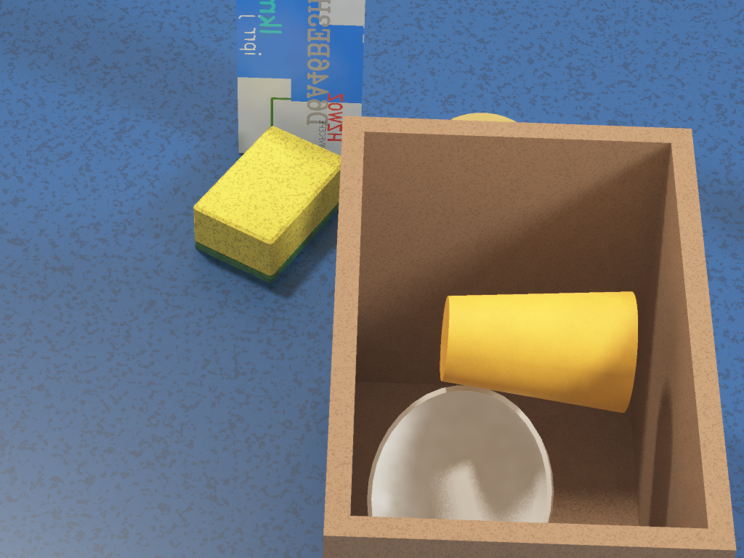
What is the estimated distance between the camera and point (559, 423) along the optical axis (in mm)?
1459

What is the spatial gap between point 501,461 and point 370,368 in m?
0.189

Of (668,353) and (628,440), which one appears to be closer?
(668,353)

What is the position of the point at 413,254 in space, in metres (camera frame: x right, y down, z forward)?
(0.025, -0.015, 1.393)

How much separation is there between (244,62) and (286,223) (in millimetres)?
120

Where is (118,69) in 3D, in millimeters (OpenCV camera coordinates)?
(-184, -152, 1681)

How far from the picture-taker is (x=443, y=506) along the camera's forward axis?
131.8 cm

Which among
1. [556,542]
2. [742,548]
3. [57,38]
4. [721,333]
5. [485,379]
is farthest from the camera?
[57,38]

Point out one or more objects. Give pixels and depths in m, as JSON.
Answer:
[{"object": "sponge", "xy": [269, 204], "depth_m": 1.533}, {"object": "cup", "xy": [544, 346], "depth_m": 1.255}]

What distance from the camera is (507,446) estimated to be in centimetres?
129.9

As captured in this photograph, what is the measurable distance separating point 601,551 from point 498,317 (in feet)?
0.586

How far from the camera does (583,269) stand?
1399 millimetres

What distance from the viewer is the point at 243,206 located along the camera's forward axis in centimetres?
153.1

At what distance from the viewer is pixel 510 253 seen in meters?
1.390

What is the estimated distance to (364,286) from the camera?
1414mm

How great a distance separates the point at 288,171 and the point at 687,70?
1.085ft

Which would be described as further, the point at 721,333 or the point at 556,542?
the point at 721,333

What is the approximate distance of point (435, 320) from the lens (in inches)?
56.49
